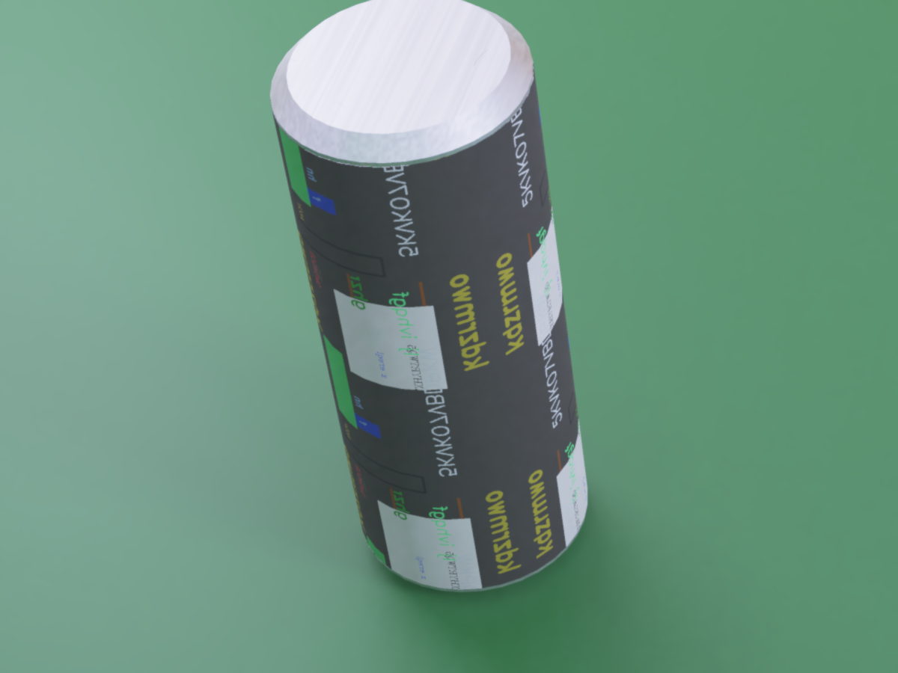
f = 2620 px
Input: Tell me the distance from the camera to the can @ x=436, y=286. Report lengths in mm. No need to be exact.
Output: 527 mm.
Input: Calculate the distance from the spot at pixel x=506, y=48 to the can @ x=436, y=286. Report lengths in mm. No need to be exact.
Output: 50 mm.
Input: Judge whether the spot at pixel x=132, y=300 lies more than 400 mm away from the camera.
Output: Yes.
